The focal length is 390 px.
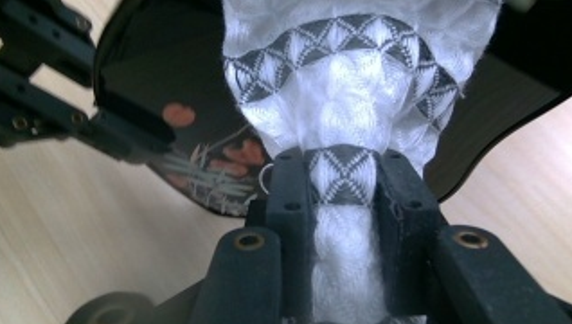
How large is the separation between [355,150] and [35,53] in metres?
0.171

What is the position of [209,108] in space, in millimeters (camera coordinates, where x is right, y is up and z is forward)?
(-34, 24, 178)

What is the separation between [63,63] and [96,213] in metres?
0.125

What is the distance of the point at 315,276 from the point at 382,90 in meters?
0.042

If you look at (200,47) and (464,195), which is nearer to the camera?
(200,47)

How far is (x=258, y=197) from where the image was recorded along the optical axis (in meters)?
0.247

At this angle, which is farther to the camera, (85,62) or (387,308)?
(85,62)

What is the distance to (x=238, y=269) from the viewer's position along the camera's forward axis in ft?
0.203

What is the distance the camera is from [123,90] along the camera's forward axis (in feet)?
0.570

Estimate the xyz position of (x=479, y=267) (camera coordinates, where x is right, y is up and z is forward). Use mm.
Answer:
(30, -17, 60)

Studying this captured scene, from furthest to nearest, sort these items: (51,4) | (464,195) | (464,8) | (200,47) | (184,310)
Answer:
(464,195) > (51,4) > (200,47) > (464,8) > (184,310)

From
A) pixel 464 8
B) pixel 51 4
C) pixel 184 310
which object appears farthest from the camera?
pixel 51 4

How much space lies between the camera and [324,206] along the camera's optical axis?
0.081 m

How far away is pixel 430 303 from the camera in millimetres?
72

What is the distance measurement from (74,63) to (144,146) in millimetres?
50

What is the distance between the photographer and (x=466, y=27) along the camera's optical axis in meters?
0.091

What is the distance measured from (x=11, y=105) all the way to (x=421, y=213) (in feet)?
0.548

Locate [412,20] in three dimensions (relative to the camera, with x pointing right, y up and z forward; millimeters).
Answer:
(30, 34, 91)

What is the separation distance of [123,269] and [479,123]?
23.5 cm

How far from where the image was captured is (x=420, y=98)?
0.094 metres

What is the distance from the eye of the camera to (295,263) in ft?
0.240

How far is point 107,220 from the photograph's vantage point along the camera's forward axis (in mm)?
277

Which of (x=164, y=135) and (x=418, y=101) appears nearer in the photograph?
(x=418, y=101)
